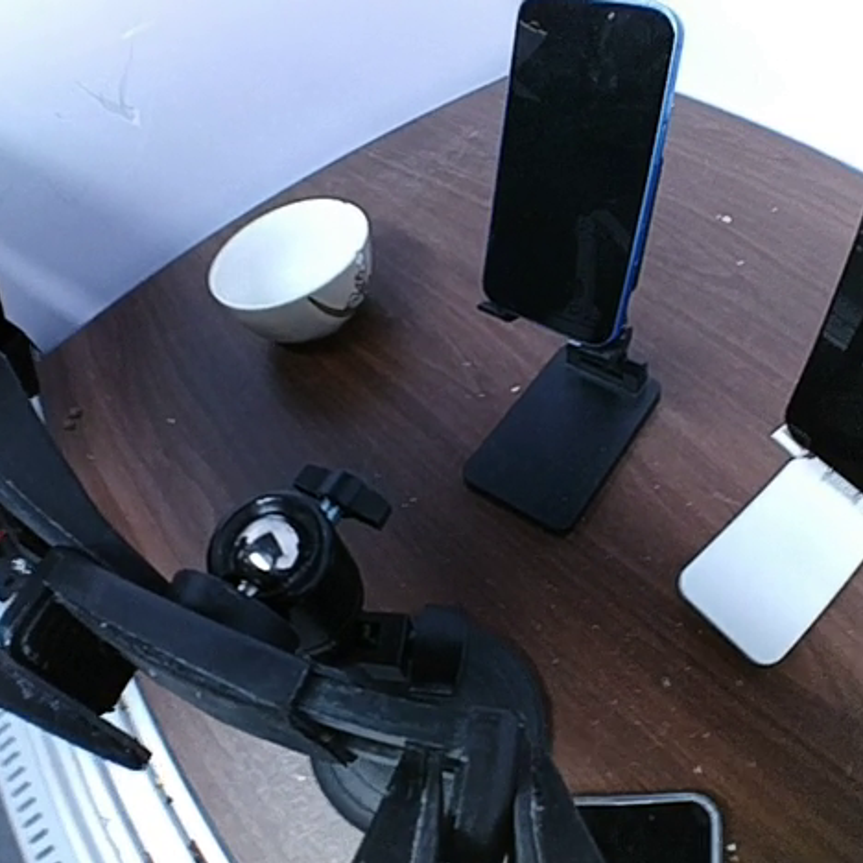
**Question:** Pick the black folding stand seen at <550, 456> as your reference: is the white bowl seen at <292, 271> to the left or to the right in the frame?
**Answer:** left

**Question:** Answer right or left: where is the phone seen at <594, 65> relative to the white bowl seen at <292, 271> in the photo?
**Answer:** right

**Question:** Against the phone, is the black folding stand seen at <550, 456> farther from or nearer to the camera? Reply farther or closer.
**Answer:** farther

**Question:** Moving the white bowl seen at <292, 271> so it sits at the phone: farther from the camera, or closer to the camera?
**Answer:** closer

